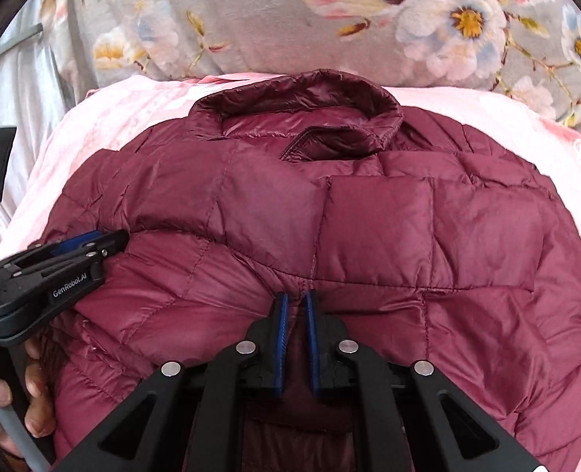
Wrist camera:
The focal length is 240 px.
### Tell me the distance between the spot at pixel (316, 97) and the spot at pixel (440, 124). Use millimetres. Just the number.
136

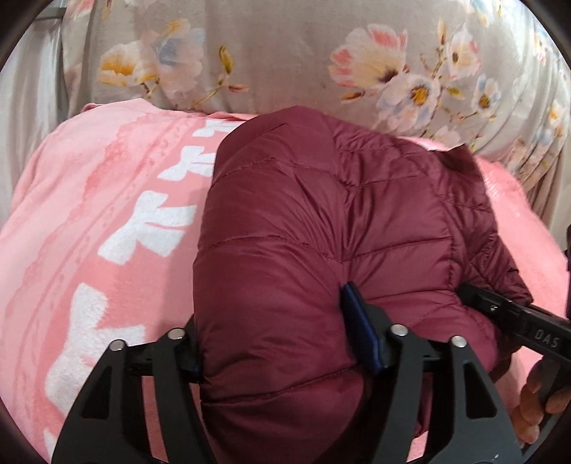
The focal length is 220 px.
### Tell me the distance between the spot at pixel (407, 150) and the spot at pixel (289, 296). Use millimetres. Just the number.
186

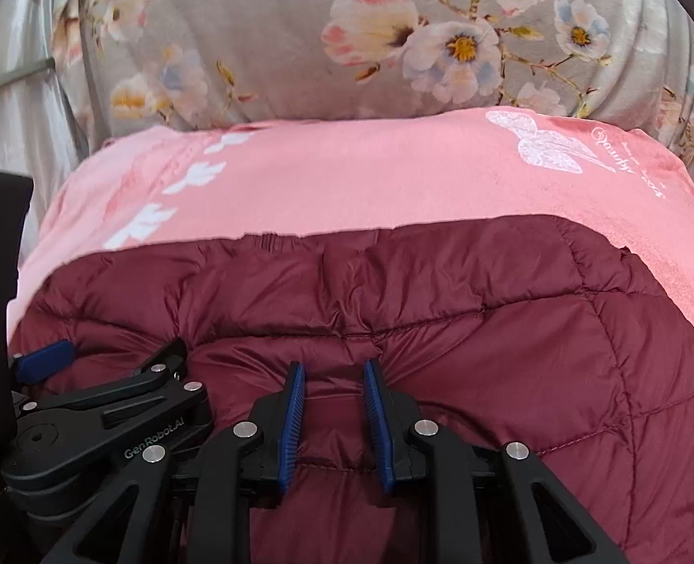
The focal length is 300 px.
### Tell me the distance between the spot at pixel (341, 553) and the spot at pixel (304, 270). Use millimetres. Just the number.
128

